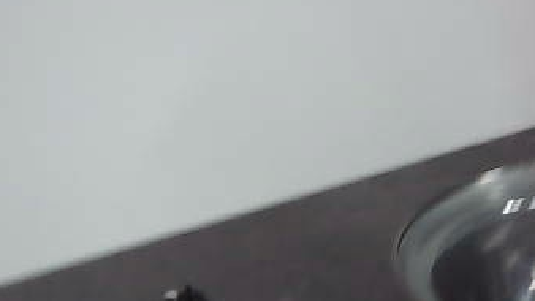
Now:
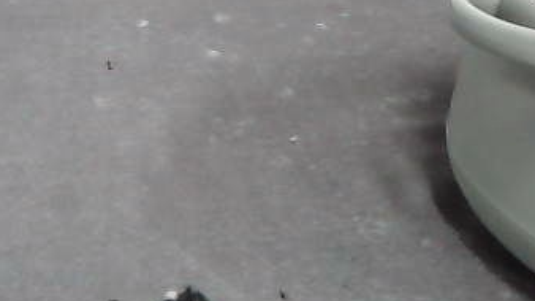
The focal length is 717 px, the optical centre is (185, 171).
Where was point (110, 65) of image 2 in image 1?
out of view
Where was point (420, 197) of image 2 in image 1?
out of view
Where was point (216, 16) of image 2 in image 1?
out of view
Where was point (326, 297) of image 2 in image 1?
out of view
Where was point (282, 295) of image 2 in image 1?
out of view
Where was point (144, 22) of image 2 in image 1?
out of view
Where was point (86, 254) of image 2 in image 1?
out of view
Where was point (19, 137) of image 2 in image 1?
out of view
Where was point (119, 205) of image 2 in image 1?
out of view
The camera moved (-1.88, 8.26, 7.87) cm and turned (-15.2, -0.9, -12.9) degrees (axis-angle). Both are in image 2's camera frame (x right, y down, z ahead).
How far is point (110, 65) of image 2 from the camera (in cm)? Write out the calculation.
Match in image 1: out of view, so can't triangulate
Depth by eye ≈ 51.2 cm
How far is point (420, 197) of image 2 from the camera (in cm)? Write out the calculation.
Match in image 1: out of view, so can't triangulate
Depth by eye ≈ 36.9 cm
